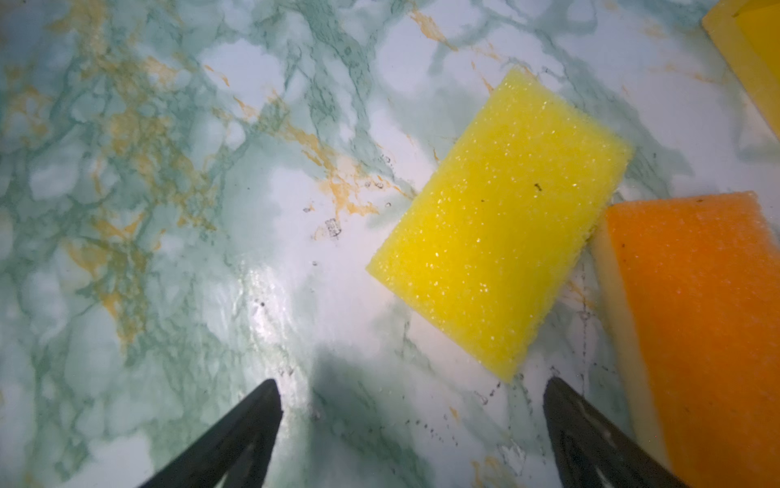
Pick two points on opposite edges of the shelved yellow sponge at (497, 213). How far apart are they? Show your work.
Actual span ≈ 6.9 cm
Opposite edges: (437, 170), (571, 266)
Apparent span = √((571 - 437)² + (266 - 170)²) = 165 px
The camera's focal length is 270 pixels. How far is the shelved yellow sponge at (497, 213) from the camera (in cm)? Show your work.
Distance from the camera = focal length · actual span / apparent span = 270 · 6.9 / 165 = 11.3 cm
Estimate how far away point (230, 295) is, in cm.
12.5
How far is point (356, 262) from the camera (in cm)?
13.2
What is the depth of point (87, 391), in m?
0.113
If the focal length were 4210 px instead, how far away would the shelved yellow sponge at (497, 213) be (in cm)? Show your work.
Distance from the camera = focal length · actual span / apparent span = 4210 · 6.9 / 165 = 176.1 cm
